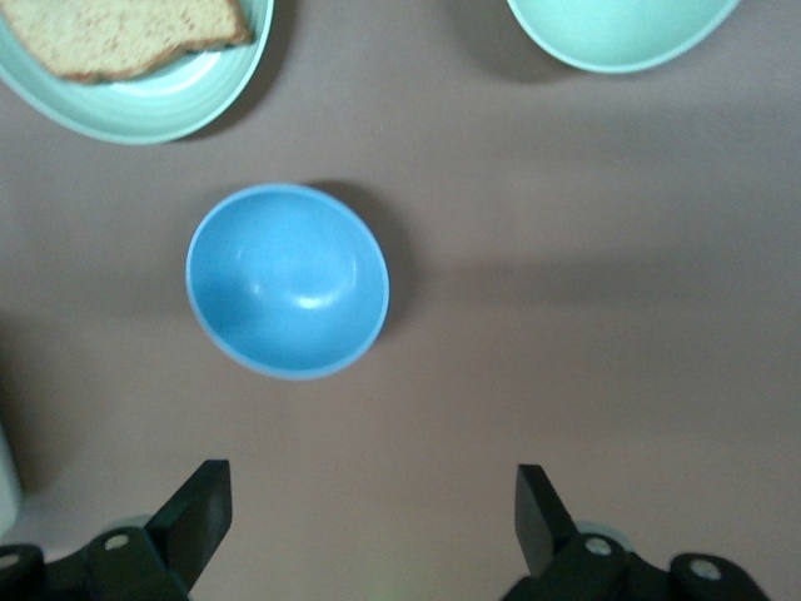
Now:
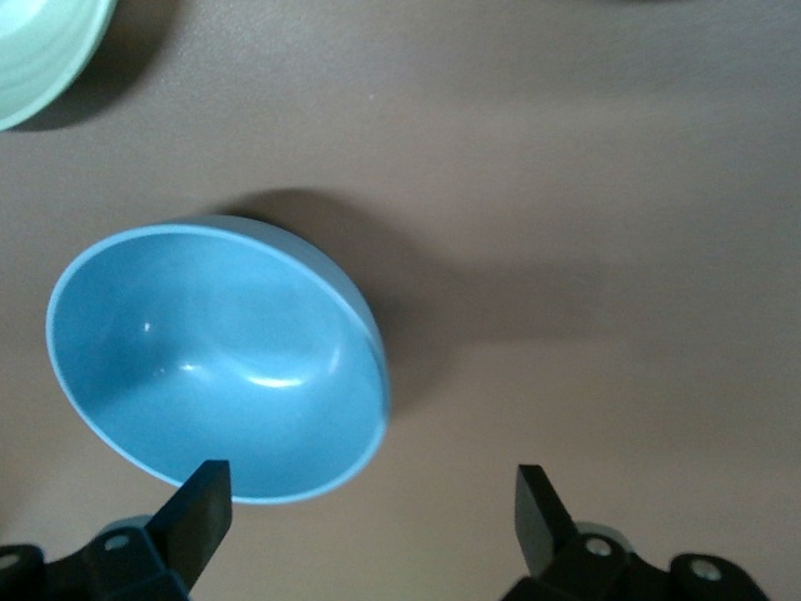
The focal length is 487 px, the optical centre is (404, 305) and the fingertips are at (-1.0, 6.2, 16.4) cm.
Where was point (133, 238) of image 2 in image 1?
[245, 196]
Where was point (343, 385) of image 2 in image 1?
[359, 294]
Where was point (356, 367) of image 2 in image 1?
[369, 279]
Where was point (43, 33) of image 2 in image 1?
[203, 85]
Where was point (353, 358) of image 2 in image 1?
[367, 276]
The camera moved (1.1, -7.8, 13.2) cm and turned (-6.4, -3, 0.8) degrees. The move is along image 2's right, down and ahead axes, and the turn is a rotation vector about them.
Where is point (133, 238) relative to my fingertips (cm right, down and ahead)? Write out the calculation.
Same point in image 1: (245, 196)
Lens distortion: small
With the camera's turn undone = (245, 196) rotated by (6.4, 3, -0.8) degrees = (266, 142)
Shift in x = 266 - 133 = 133 px
Pixels from centre = 266 - 404 = -138 px
Depth = (focal length * move right - pixels from centre * move ahead) / shift = (487 * 1.1 - (-138) * 13.2) / 133 = (535.7 - (-1821.6)) / 133 = 2357.3 / 133 = 17.7 cm
Right of the camera ~ -10.0 cm
Down from the camera ~ -2.5 cm
From the fingertips = (right, down, depth) - fingertips = (-10.0, -2.5, 17.7) - (-1.0, 6.2, 16.4) = (-9.0, -8.7, 1.3) cm
Is that point where the fingertips would close? no
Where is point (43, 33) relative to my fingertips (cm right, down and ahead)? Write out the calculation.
Same point in image 1: (203, 85)
Lens distortion: small
With the camera's turn undone = (203, 85) rotated by (6.4, 3, -0.8) degrees = (218, 24)
Shift in x = 218 - 43 = 175 px
Pixels from centre = 218 - 404 = -186 px
Depth = (focal length * move right - pixels from centre * move ahead) / shift = (487 * 1.1 - (-186) * 13.2) / 175 = (535.7 - (-2455.2)) / 175 = 2990.9 / 175 = 17.1 cm
Right of the camera ~ -12.8 cm
Down from the camera ~ -9.7 cm
From the fingertips = (right, down, depth) - fingertips = (-12.8, -9.7, 17.1) - (-1.0, 6.2, 16.4) = (-11.8, -15.9, 0.7) cm
Is that point where the fingertips would close? no
